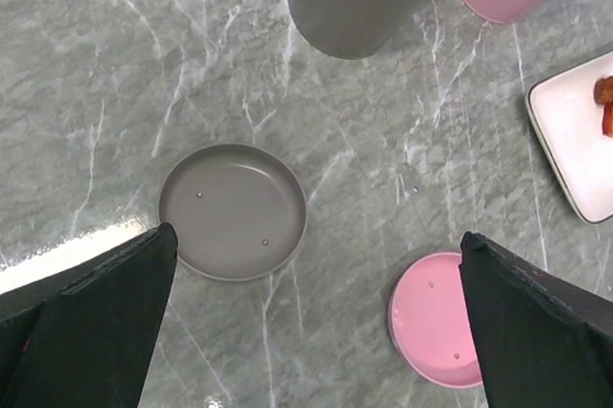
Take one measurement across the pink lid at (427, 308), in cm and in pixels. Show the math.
Physical span ~ 10.5 cm
Endpoints: (419, 260), (441, 385)
Span in pixels = sqrt((441 - 419)**2 + (385 - 260)**2) = 127 px
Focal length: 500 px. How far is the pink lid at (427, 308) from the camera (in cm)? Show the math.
Depth = focal length * physical span / span in pixels = 500 * 10.5 / 127 = 41.3 cm
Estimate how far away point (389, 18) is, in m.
0.399
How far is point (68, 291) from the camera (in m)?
0.095
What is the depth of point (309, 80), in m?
0.448
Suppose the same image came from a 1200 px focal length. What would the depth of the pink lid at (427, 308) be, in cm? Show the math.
Depth = focal length * physical span / span in pixels = 1200 * 10.5 / 127 = 99.2 cm
